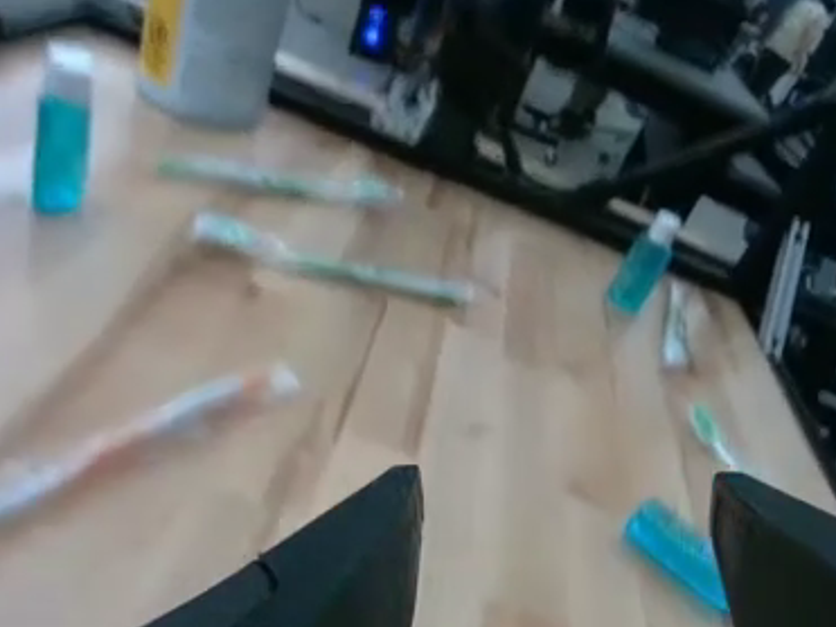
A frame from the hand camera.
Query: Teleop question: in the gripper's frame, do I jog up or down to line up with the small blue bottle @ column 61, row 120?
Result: In the tool frame, pointing straight at the small blue bottle @ column 61, row 120 requires the gripper to move up.
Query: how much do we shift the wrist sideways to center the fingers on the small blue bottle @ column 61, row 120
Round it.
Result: The left-right offset of the small blue bottle @ column 61, row 120 with respect to the end effector is 10 inches left.
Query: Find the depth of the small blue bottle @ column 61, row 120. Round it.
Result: The depth of the small blue bottle @ column 61, row 120 is 16 inches.
